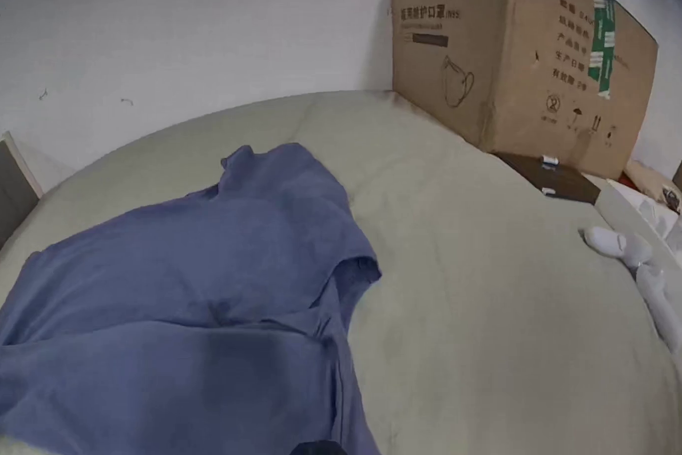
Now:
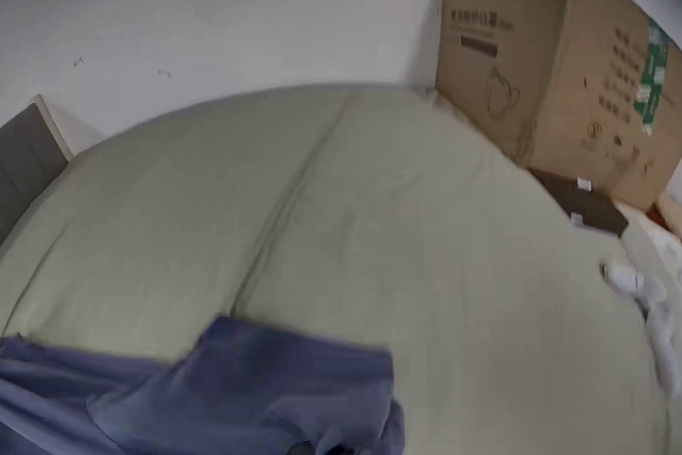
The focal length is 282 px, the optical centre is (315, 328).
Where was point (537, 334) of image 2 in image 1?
[526, 307]
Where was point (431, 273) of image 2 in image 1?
[405, 260]
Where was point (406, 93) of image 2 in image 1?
[365, 96]
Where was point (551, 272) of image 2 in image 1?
[530, 246]
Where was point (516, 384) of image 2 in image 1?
[512, 361]
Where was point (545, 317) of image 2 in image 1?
[531, 290]
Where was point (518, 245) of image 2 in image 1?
[493, 223]
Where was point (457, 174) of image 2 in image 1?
[422, 164]
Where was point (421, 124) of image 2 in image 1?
[382, 123]
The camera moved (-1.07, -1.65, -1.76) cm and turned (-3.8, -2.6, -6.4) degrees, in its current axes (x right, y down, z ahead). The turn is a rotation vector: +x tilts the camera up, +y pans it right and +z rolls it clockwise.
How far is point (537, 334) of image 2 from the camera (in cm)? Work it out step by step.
Same point in image 1: (526, 307)
Lens distortion: too large to triangulate
Depth by eye ≈ 22.4 cm
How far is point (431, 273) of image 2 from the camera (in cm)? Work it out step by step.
Same point in image 1: (405, 260)
Lens distortion: too large to triangulate
Depth by eye ≈ 26.7 cm
